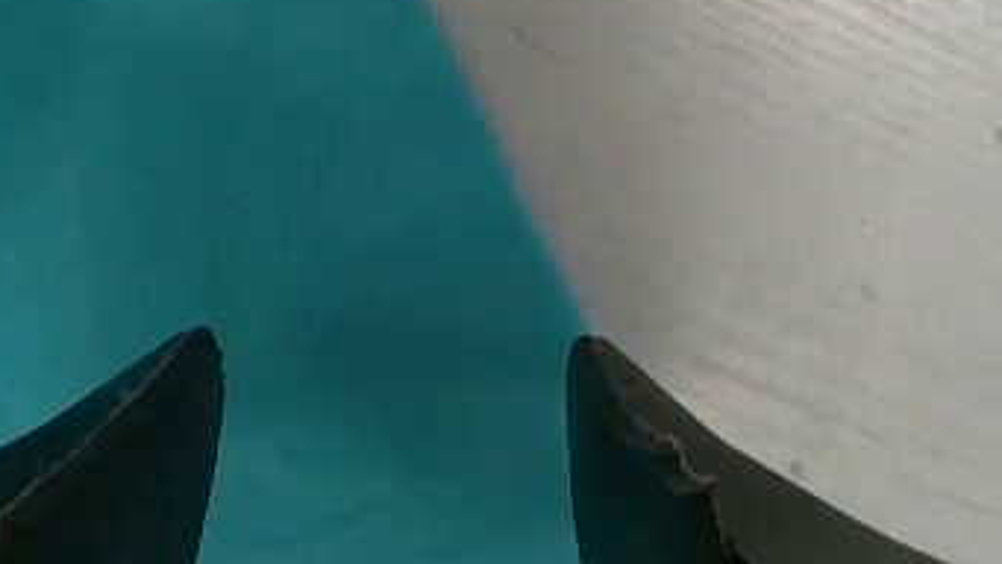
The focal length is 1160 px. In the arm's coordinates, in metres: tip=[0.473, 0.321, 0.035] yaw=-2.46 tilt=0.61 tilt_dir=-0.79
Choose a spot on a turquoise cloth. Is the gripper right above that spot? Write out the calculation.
Turquoise cloth: pixel (127, 95)
Where the gripper would land: (399, 326)
Error right in the image ~ -0.035 m
Error up in the image ~ 0.033 m
Image right, in the arm's axes = (cos(yaw), sin(yaw)) = (cos(-2.46), sin(-2.46)) = (-0.777, -0.630)
Image up, in the arm's axes = (-sin(yaw), cos(yaw)) = (0.630, -0.777)
Move = error right * image right + error up * image up = -0.035 * (-0.777, -0.630) + 0.033 * (0.630, -0.777) = (0.048, -0.004) m
New position = tip + move = (0.473, 0.321) + (0.048, -0.004) = (0.521, 0.317) m
Length of the move = sqrt(0.048**2 + (-0.004)**2) = 0.048 m
Lined up (within 0.02 m)? 0.048 >= 0.02, so no
